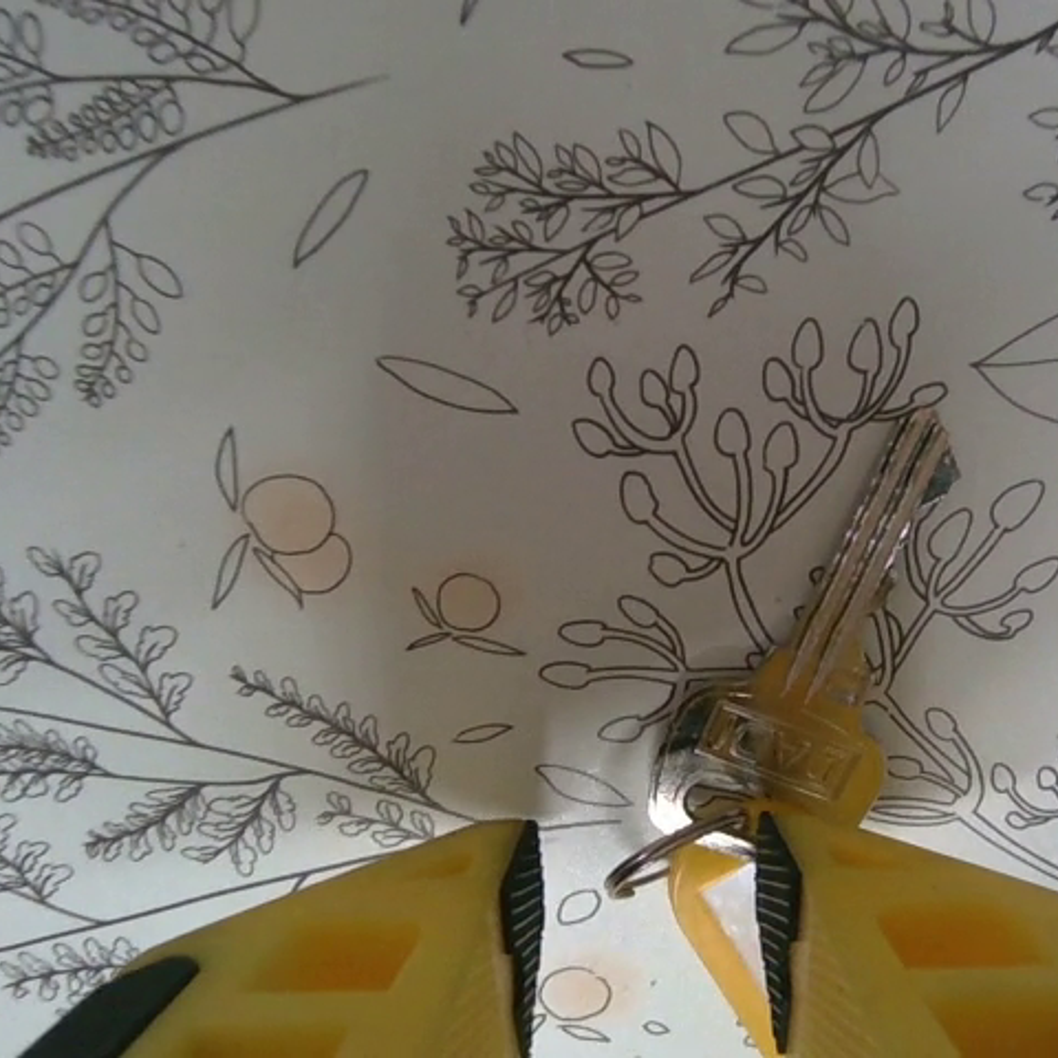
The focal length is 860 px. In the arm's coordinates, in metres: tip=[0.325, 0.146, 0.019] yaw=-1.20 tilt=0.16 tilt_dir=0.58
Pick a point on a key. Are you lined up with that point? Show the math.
Key: at (776, 737)
Going straight down, the gripper lands at: (650, 818)
Error right in the picture ≈ 0.014 m
Error up in the picture ≈ 0.012 m
Picture right, in the arm's axes = (cos(yaw), sin(yaw)) = (cos(-1.20), sin(-1.20)) = (0.362, -0.932)
Picture up, in the arm's axes = (-sin(yaw), cos(yaw)) = (0.932, 0.362)
Move = error right × picture right + error up × picture up = 0.014 × (0.362, -0.932) + 0.012 × (0.932, 0.362) = (0.016, -0.009) m
Goal = tip + move = (0.325, 0.146) + (0.016, -0.009) = (0.341, 0.137) m
Length of the move = √(0.016² + (-0.009)²) = 0.018 m
Lined up (within 0.02 m)? 0.018 < 0.02, so yes
